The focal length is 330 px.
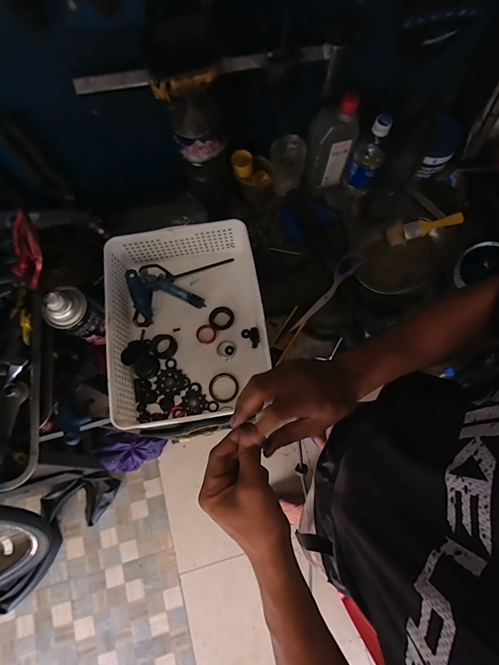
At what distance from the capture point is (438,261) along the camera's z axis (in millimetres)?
657

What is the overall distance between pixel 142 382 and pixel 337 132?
0.562 m

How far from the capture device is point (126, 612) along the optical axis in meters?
1.183

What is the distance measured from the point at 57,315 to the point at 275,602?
0.441 meters

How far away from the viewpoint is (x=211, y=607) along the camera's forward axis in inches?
46.93

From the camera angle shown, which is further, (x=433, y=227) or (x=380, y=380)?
(x=433, y=227)

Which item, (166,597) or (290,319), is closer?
(290,319)

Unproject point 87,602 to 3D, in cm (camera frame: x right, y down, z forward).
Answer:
(-60.2, 100.9, 120.6)

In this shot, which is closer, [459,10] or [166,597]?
[459,10]

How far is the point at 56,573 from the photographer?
124.3cm

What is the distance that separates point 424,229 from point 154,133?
53.4 cm

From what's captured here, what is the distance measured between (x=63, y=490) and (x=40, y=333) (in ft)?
3.414

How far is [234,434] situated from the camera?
35.5cm

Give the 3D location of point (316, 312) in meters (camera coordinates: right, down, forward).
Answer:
(0.125, -0.034, 0.613)

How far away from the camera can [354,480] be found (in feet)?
1.283

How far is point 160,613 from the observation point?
1176 mm

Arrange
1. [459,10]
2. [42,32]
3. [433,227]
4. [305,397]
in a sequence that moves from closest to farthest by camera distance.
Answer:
[305,397]
[42,32]
[459,10]
[433,227]

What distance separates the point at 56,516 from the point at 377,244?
1494 mm

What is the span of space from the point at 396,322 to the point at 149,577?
1.305 m

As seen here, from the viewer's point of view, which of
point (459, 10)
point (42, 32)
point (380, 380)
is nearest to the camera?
point (380, 380)

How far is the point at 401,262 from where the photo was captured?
2.206 feet

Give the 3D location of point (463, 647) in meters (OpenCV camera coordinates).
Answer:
(0.127, 0.186, 0.179)

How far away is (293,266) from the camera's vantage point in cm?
67.7
